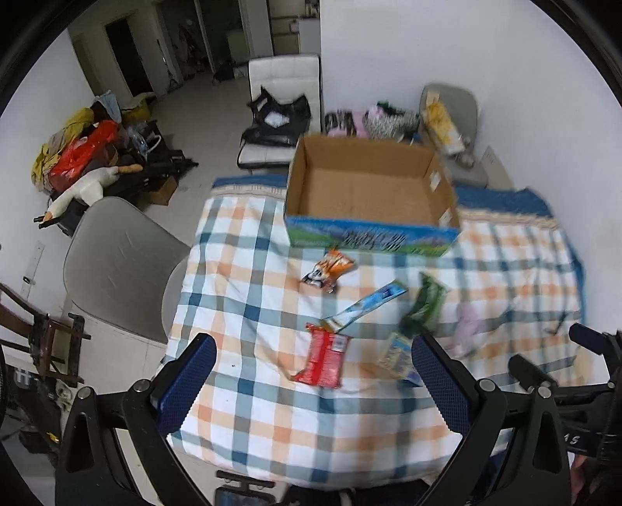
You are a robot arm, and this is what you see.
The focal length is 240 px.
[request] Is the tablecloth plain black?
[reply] No, it isn't
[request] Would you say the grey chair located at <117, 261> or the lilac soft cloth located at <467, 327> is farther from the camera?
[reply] grey chair
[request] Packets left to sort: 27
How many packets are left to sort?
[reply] 27 packets
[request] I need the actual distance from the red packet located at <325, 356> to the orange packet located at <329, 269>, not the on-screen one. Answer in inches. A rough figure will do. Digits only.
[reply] 6
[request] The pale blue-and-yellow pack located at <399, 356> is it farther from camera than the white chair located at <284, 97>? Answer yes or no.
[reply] No.
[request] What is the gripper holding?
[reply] Nothing
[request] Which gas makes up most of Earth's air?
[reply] Nitrogen
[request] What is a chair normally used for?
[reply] Sitting on
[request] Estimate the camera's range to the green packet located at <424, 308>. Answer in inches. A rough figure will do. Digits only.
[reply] 15
